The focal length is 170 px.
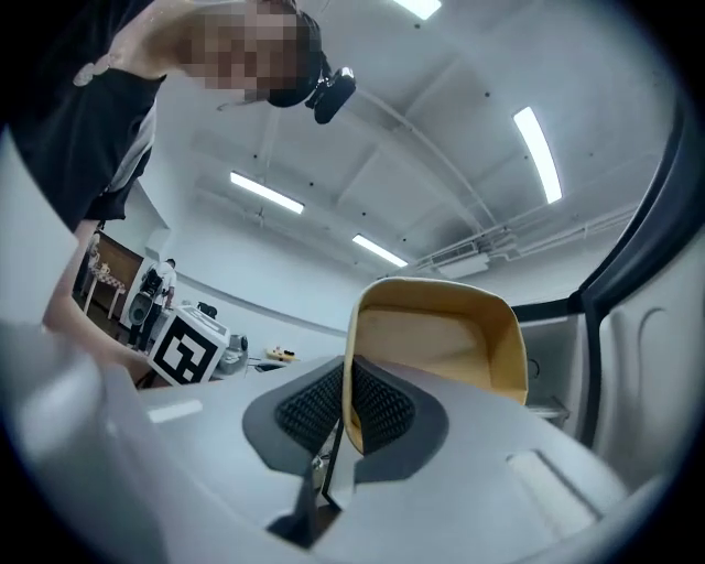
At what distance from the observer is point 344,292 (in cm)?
403.4

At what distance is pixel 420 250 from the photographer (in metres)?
3.69

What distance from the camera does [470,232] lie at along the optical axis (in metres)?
2.79

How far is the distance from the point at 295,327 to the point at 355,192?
2.89 meters

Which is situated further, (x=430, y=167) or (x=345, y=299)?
(x=345, y=299)

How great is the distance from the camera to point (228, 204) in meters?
2.84

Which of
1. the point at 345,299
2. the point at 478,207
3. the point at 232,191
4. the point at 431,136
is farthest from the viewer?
the point at 345,299

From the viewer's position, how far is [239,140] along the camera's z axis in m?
1.85

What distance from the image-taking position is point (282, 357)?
279.6cm

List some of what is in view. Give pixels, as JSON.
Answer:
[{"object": "tan container", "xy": [441, 336]}]

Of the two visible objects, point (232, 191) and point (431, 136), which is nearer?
point (431, 136)

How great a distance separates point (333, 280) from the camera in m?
3.96

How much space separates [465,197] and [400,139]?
1.40m

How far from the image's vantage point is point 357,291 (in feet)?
13.85

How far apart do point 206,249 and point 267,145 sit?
91.12 inches

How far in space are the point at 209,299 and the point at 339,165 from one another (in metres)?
3.35

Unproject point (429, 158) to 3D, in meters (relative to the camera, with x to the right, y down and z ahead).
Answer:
(1.036, -1.624, 1.861)

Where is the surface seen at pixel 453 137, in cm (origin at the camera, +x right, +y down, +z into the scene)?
(127.1, -177.7, 153.9)
